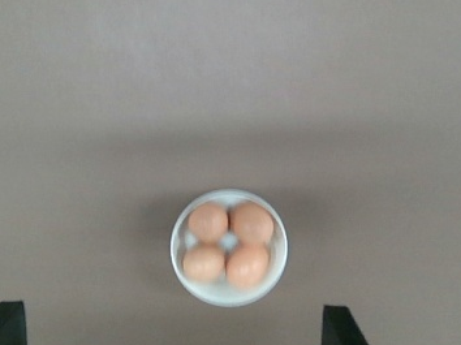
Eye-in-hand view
How much left-right adjustment before the fingers are lined up with the egg @ 253,224?
(A) 2.2 inches right
(B) 2.2 inches left
A
Would a 10 inches advance of the TCP along its approach vector fall short of the egg @ 253,224?
(A) No
(B) Yes
B
